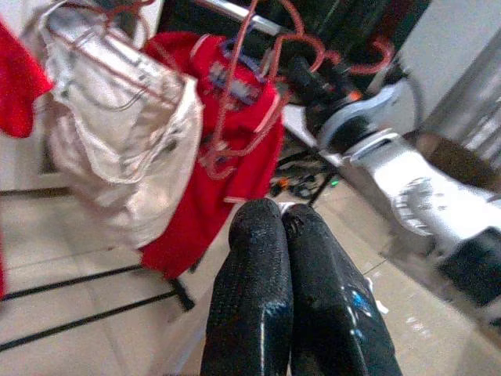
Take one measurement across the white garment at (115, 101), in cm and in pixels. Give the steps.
Actual span: about 25.2 cm
Edges: (66, 175), (145, 56)
Span in pixels = sqrt((145 - 66)^2 + (175 - 56)^2) = 143 px
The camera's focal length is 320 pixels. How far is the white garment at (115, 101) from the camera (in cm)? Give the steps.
Depth = focal length * actual span / span in pixels = 320 * 25.2 / 143 = 56.4 cm
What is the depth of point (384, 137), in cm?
28.8
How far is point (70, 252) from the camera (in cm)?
95.2
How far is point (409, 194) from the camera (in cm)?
26.0
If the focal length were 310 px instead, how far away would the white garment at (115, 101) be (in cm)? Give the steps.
Depth = focal length * actual span / span in pixels = 310 * 25.2 / 143 = 54.6 cm
